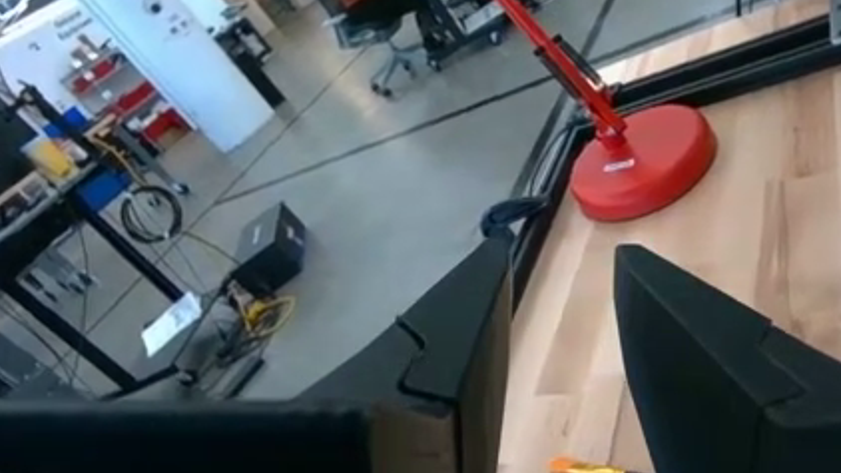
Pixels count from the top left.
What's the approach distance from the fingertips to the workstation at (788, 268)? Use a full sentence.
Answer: Along where the gripper points, the separation between its tips and the workstation at (788, 268) is 11.6 in.
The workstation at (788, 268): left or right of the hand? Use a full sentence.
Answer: With respect to the fingers, the workstation at (788, 268) is located on the right.
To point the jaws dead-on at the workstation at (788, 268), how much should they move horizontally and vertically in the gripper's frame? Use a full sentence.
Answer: In the end effector's frame, pointing the fingers straight at the workstation at (788, 268) calls for a shift of 7.3 in right and 6.7 in down.
